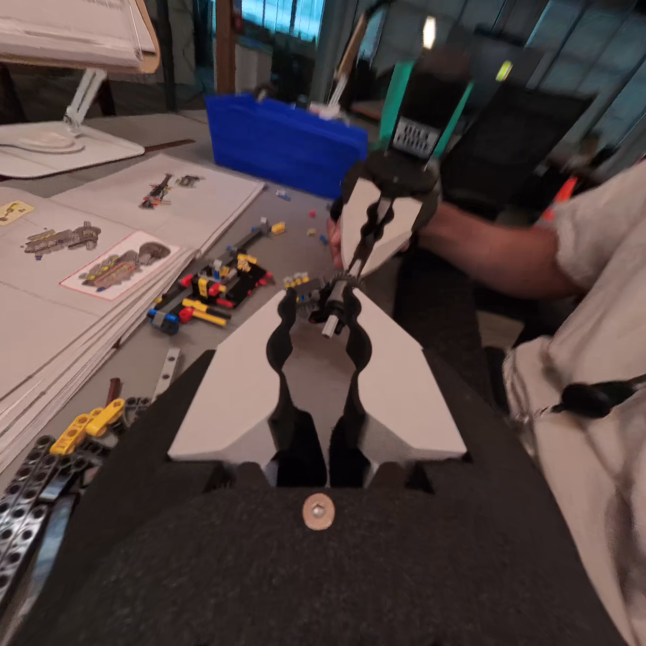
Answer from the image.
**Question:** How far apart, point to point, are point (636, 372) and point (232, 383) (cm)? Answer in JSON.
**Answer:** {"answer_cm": 31.3}

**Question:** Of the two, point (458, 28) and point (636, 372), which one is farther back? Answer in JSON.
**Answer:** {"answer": "point (458, 28)"}

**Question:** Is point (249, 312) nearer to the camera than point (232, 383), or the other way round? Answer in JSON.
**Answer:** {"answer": "point (232, 383)"}

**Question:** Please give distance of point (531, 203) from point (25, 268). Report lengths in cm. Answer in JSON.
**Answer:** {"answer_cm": 470.3}

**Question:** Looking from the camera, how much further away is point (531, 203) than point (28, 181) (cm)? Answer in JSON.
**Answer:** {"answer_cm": 320.0}

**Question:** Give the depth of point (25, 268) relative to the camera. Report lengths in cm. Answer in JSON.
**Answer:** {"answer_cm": 23.5}

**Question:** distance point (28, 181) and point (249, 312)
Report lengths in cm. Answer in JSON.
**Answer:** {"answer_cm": 34.7}

